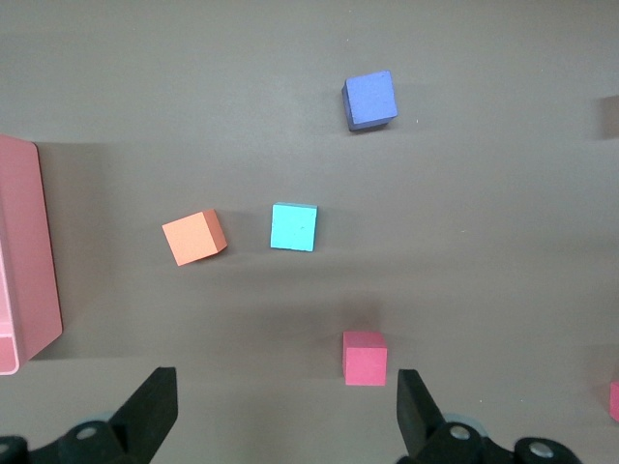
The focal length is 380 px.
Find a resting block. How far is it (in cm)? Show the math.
Pixel: (194, 236)
Edges: (171, 245), (221, 228)
Size in pixels = √((221 − 171)² + (245 − 228)²) = 53 px
Actual size ≈ 7.4 cm
Distance = focal length × actual size ÷ size in pixels = 380 × 7.4 ÷ 53 = 53.1 cm
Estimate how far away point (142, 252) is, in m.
0.574
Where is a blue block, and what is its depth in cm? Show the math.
Pixel: (368, 94)
Edges: (364, 76), (375, 126)
Size in pixels = √((375 − 364)² + (126 − 76)²) = 51 px
Actual size ≈ 6.4 cm
Distance = focal length × actual size ÷ size in pixels = 380 × 6.4 ÷ 51 = 47.7 cm
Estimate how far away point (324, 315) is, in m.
0.590
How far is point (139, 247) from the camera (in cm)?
57.3
